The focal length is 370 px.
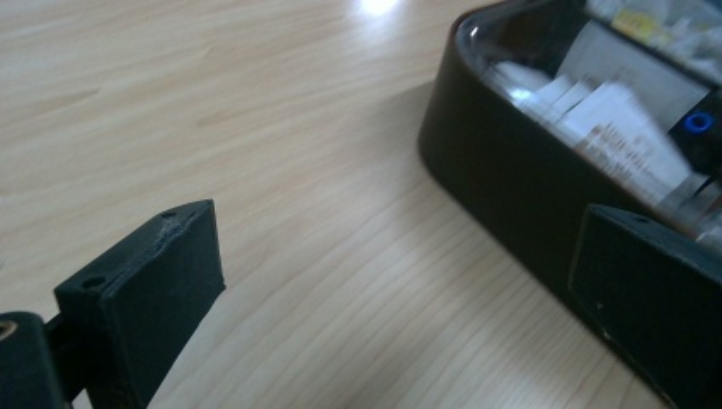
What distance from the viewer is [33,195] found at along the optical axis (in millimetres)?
163

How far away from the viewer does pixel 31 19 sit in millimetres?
240

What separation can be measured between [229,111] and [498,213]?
153mm

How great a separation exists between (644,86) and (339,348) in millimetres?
200

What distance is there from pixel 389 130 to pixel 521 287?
10.9 cm

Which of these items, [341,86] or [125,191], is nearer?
[125,191]

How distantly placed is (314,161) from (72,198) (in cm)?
11.1

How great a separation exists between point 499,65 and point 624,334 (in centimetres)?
17.8

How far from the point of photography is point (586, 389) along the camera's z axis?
0.459 feet

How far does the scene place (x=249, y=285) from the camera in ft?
0.49

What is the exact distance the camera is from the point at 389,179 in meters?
0.19

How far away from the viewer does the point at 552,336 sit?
0.494 feet

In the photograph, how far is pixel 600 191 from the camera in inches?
4.89

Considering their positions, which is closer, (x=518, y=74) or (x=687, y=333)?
(x=687, y=333)

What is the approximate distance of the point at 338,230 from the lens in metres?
0.17

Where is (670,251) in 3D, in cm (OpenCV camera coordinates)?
(5.6, 0.8, 6.7)

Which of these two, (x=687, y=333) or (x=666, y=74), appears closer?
(x=687, y=333)

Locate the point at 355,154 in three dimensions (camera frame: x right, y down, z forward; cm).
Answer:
(-0.3, -2.7, 19.9)

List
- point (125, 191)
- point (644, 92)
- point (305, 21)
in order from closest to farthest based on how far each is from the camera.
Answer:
1. point (125, 191)
2. point (644, 92)
3. point (305, 21)

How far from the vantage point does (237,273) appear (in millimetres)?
152

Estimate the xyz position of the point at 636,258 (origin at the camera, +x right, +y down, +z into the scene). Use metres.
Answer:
(0.055, 0.011, 0.073)

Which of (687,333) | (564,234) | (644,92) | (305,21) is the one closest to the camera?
(687,333)

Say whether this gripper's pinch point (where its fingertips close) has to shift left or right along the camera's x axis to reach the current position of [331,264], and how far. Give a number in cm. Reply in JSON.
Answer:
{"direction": "left", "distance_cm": 2.2}

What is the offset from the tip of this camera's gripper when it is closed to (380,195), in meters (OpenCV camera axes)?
(0.000, -0.012, 0.070)

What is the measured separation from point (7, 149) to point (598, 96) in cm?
28.9

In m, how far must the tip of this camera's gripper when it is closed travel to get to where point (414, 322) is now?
0.05

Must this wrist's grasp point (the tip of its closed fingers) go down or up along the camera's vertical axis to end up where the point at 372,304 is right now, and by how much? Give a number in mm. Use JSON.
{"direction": "down", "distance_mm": 33}
